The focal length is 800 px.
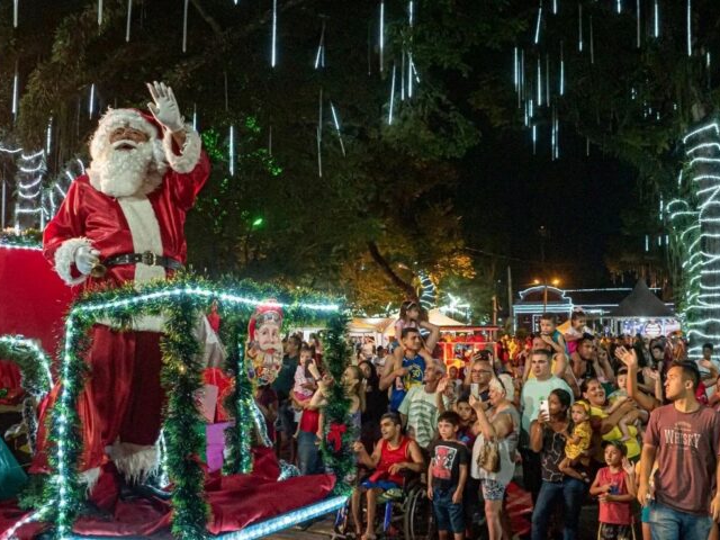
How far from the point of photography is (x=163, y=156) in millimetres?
5101

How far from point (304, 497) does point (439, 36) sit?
37.5ft

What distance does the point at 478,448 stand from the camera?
778 centimetres

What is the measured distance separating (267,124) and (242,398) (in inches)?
434

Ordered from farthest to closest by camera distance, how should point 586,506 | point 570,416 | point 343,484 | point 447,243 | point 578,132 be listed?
point 447,243 > point 578,132 > point 586,506 > point 570,416 > point 343,484

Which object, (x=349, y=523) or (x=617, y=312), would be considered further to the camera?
(x=617, y=312)

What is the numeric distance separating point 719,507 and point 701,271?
9085 mm

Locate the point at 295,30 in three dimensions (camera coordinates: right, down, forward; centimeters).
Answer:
(-127, -469, 1570)

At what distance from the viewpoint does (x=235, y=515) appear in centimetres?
409

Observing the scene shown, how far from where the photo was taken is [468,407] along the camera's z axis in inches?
340

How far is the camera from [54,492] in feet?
13.1

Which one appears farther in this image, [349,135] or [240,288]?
[349,135]

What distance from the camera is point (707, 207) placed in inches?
538

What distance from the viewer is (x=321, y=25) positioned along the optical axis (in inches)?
630

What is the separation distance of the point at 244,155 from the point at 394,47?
4.24m

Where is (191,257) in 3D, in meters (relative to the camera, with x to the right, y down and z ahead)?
(-3.69, -0.28, 17.46)

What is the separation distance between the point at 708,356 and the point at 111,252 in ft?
34.3

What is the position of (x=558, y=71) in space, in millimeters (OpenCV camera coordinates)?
(3911, -3918, 16036)

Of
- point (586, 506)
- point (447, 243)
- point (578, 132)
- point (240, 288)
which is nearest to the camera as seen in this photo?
point (240, 288)

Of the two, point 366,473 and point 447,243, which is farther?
point 447,243

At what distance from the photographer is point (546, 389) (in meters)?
8.19

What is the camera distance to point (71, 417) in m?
4.07

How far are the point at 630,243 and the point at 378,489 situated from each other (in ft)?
101
